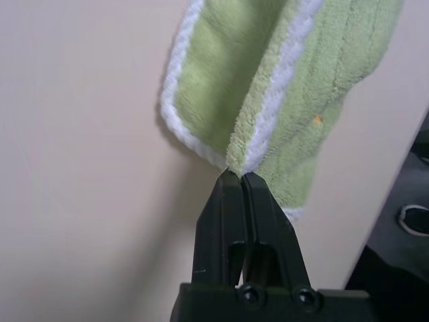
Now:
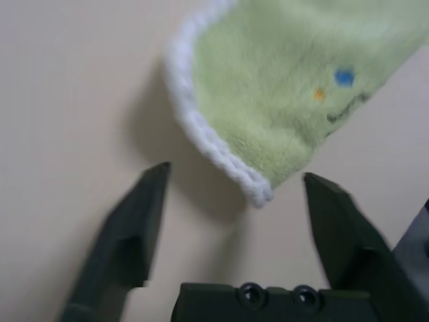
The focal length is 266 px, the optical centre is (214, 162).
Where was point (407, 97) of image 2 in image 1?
[368, 97]
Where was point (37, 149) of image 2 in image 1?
[57, 246]
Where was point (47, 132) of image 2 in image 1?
[59, 230]
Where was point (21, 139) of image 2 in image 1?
[39, 243]
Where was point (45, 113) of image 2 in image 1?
[50, 216]
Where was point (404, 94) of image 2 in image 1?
[365, 95]
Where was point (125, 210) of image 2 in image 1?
on the gripper
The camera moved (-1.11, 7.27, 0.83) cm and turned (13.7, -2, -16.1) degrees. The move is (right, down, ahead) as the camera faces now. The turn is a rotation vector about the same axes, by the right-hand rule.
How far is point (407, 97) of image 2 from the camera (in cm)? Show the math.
Match in image 1: (368, 97)
Lens distortion: small
Without the rotation = (368, 97) rotated by (-13.7, 2, 16.1) degrees = (382, 207)
Shift in y = 207 - 97 = 110 px
Pixels from centre = 207 - 162 = 45 px
Depth = (focal length * move down - pixels from centre * move ahead) / shift = (266 * 7.27 - 45 * 0.83) / 110 = (1933.82 - 37.35) / 110 = 1896.47 / 110 = 17.2 cm
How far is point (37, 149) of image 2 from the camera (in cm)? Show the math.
Match in image 1: (57, 246)
Lens distortion: small
Without the rotation = (57, 246) rotated by (-13.7, 2, 16.1) degrees = (29, 268)
Shift in y = 268 - 149 = 119 px
Pixels from centre = 268 - 162 = 106 px
Depth = (focal length * move down - pixels from centre * move ahead) / shift = (266 * 7.27 - 106 * 0.83) / 119 = (1933.82 - 87.98) / 119 = 1845.84 / 119 = 15.5 cm
